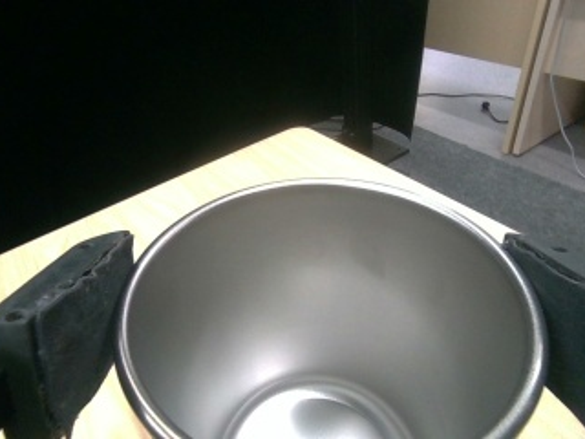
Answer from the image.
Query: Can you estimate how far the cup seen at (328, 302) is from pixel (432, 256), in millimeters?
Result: About 33 mm apart.
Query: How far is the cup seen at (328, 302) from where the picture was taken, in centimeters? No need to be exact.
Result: The cup seen at (328, 302) sits about 12 cm away.
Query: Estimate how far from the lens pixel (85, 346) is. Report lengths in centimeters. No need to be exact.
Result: 7 cm, roughly.
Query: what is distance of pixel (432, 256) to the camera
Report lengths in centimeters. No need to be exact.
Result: Roughly 10 cm from the viewpoint.
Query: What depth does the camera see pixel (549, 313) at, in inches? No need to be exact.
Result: Roughly 3 in from the viewpoint.
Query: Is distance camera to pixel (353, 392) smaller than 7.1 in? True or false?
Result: True.
